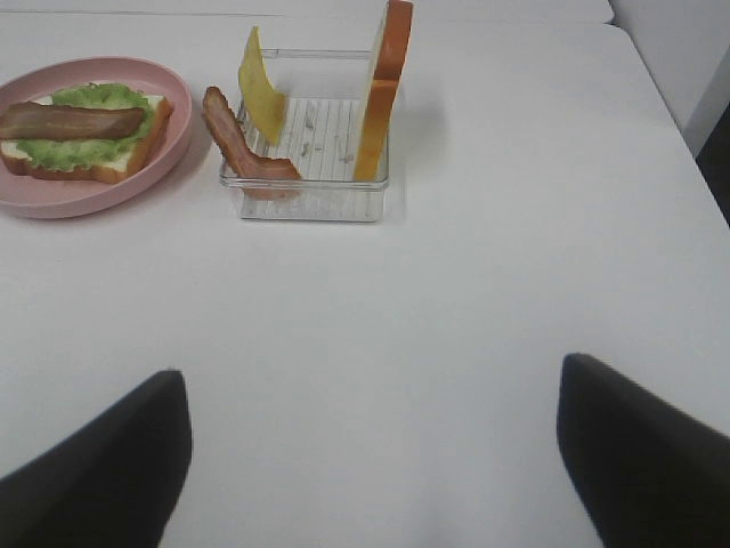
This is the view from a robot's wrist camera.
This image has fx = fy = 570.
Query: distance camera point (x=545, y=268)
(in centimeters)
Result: The camera is 44.4 cm from point (x=545, y=268).
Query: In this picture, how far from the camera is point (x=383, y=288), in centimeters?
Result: I'd say 43.2 cm.
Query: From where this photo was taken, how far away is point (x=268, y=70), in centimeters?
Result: 56.7 cm from the camera.
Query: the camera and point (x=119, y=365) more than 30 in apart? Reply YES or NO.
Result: NO
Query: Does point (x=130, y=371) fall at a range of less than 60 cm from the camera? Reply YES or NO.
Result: YES
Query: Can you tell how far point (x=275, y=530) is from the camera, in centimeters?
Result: 32.5 cm or so.
